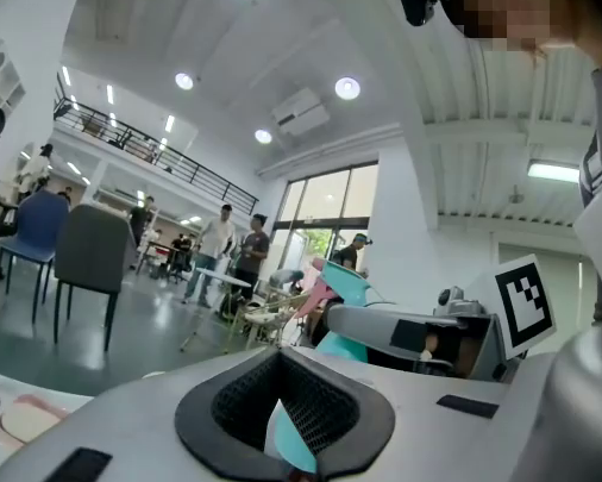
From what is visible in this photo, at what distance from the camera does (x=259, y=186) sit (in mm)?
6841

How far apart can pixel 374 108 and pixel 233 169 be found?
4769 mm

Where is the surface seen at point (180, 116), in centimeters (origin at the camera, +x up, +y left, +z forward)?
(422.1, 373.3, 450.0)

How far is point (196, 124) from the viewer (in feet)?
16.107

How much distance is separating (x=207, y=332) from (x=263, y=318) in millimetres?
1008

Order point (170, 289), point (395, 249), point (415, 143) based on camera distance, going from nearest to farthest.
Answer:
point (415, 143) → point (170, 289) → point (395, 249)

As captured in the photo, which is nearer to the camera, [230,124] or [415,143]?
[415,143]

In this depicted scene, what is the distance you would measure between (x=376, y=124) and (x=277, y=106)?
254.9cm

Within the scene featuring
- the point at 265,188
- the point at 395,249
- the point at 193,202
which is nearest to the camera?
the point at 395,249

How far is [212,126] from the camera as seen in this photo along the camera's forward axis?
199.40 inches

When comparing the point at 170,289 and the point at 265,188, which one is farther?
the point at 265,188

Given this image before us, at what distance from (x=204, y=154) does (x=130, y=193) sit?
2.764m

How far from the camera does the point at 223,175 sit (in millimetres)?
5766

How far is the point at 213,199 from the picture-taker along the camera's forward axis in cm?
520.8

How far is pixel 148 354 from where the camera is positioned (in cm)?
79.9

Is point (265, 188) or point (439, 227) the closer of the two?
point (439, 227)

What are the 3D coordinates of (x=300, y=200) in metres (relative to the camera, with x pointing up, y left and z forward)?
(1.279, 0.006, 5.667)

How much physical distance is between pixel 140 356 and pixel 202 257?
6.082 feet

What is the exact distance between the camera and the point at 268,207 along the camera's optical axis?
6221 mm

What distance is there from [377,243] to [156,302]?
12.062 feet

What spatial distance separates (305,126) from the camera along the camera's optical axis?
454.8 centimetres

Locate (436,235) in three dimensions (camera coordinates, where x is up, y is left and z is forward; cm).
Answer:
(14.1, -230.3, 278.3)

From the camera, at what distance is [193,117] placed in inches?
182.73
